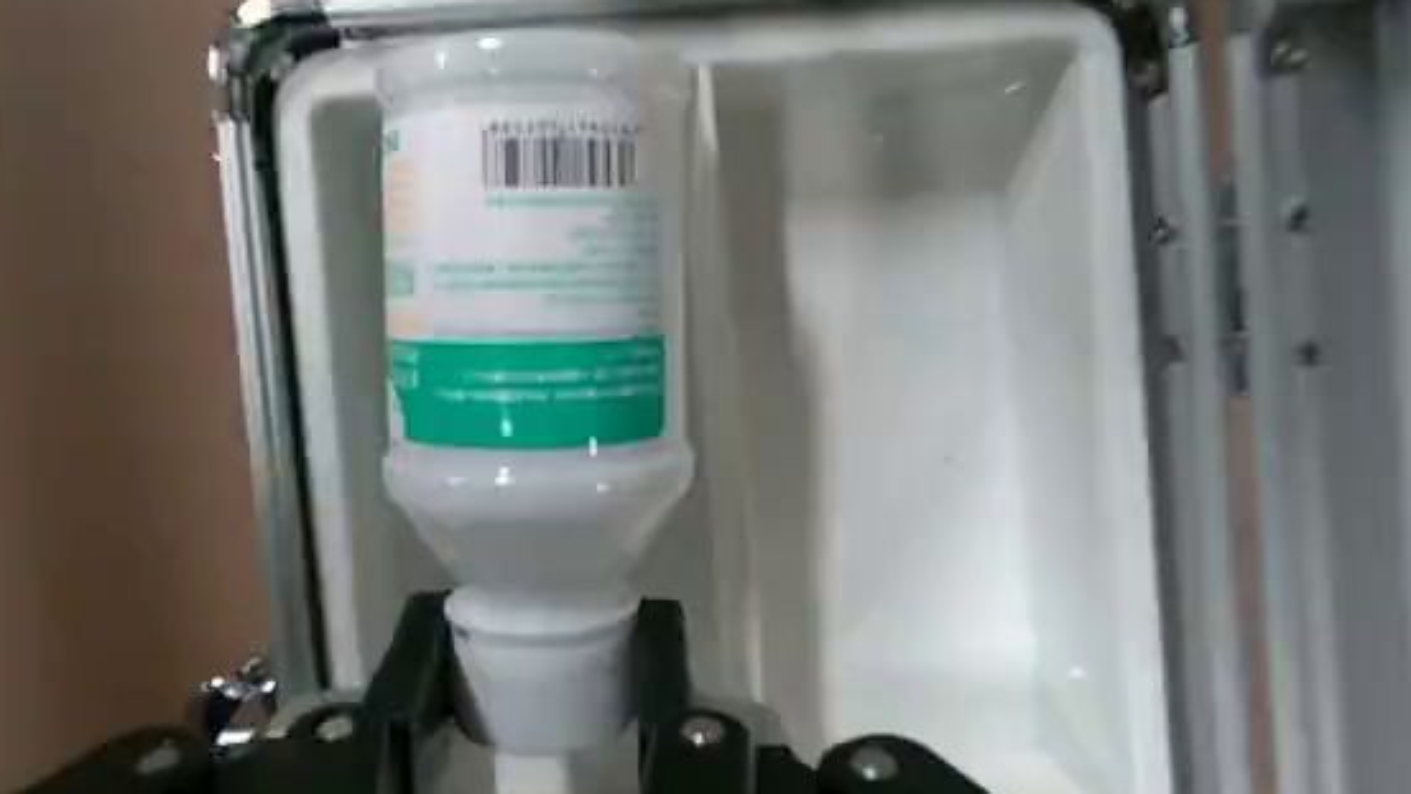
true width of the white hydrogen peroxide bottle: 0.039 meters
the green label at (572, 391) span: 0.036 meters
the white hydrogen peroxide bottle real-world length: 0.095 meters
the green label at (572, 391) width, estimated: 0.013 meters
